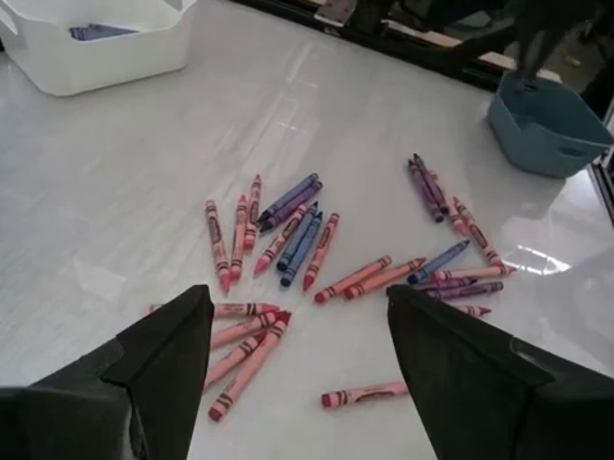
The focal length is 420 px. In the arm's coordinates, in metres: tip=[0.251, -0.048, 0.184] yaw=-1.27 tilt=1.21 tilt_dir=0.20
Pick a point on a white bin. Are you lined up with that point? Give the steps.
White bin: at (72, 65)
Spot straight below the gripper: below the picture
Error right in the picture ≈ -0.188 m
Error up in the picture ≈ 0.370 m
Picture right, in the arm's axes = (cos(yaw), sin(yaw)) = (cos(-1.27), sin(-1.27)) = (0.296, -0.955)
Picture up, in the arm's axes = (-sin(yaw), cos(yaw)) = (0.955, 0.296)
Move = error right × picture right + error up × picture up = -0.188 × (0.296, -0.955) + 0.370 × (0.955, 0.296) = (0.298, 0.289) m
New position = tip + move = (0.251, -0.048) + (0.298, 0.289) = (0.549, 0.241) m
Length of the move = √(0.298² + 0.289²) = 0.415 m
Lined up (within 0.02 m)? 0.415 ≥ 0.02, so no
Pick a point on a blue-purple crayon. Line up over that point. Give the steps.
Blue-purple crayon: at (307, 240)
Spot straight below the gripper: below the picture
Error right in the picture ≈ 0.069 m
Error up in the picture ≈ 0.203 m
Picture right, in the arm's axes = (cos(yaw), sin(yaw)) = (cos(-1.27), sin(-1.27)) = (0.296, -0.955)
Picture up, in the arm's axes = (-sin(yaw), cos(yaw)) = (0.955, 0.296)
Move = error right × picture right + error up × picture up = 0.069 × (0.296, -0.955) + 0.203 × (0.955, 0.296) = (0.214, -0.006) m
New position = tip + move = (0.251, -0.048) + (0.214, -0.006) = (0.465, -0.054) m
Length of the move = √(0.214² + (-0.006)²) = 0.214 m
Already lined up (within 0.02 m)? 0.214 ≥ 0.02, so no
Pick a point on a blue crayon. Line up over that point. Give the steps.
Blue crayon: at (456, 249)
Spot straight below the gripper: below the picture
Error right in the picture ≈ 0.221 m
Error up in the picture ≈ 0.224 m
Picture right, in the arm's axes = (cos(yaw), sin(yaw)) = (cos(-1.27), sin(-1.27)) = (0.296, -0.955)
Picture up, in the arm's axes = (-sin(yaw), cos(yaw)) = (0.955, 0.296)
Move = error right × picture right + error up × picture up = 0.221 × (0.296, -0.955) + 0.224 × (0.955, 0.296) = (0.279, -0.145) m
New position = tip + move = (0.251, -0.048) + (0.279, -0.145) = (0.530, -0.193) m
Length of the move = √(0.279² + (-0.145)²) = 0.314 m
Already lined up (within 0.02 m)? 0.314 ≥ 0.02, so no
